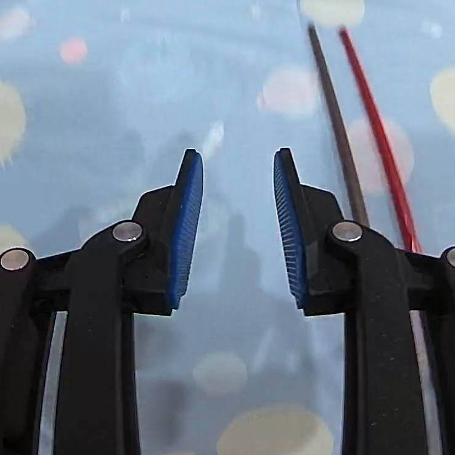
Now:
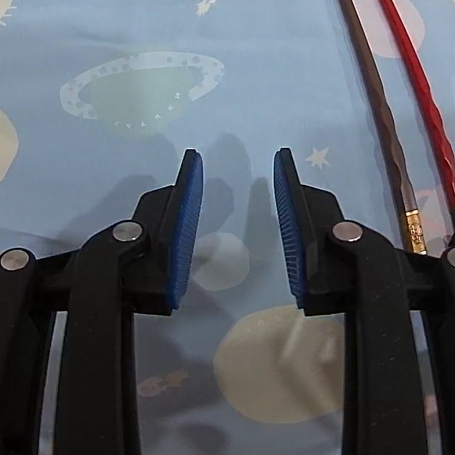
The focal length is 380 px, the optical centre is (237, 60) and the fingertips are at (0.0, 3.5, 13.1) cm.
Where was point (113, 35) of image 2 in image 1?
[123, 173]
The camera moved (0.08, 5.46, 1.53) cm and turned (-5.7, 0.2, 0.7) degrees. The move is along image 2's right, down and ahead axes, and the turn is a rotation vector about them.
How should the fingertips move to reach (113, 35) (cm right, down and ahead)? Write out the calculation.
Match in image 1: (123, 173)
Lens distortion: too large to triangulate
Estimated depth ≈ 18.0 cm
Right of the camera ≈ -6.1 cm
Down from the camera ≈ -1.2 cm
Offset = (right, down, depth) − fingertips = (-6.1, -1.2, 18.0) − (0.0, 3.5, 13.1) = (-6.1, -4.7, 4.9) cm
Is that point where the fingertips would close? no
